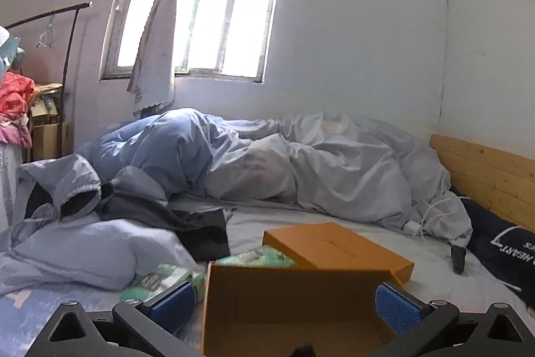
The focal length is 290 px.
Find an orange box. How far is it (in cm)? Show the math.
Position in the image: (328, 245)
Edge pixels: (263, 237), (404, 258)
Apparent span = √((404 - 263)² + (258 - 237)²) = 143 px
Real span ≈ 32.6 cm
Depth = focal length × real span / apparent span = 290 × 32.6 / 143 = 66.1 cm
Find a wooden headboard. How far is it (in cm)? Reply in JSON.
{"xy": [521, 202], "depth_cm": 83.2}
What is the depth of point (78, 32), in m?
0.914
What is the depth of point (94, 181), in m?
0.472
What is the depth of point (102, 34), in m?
0.969
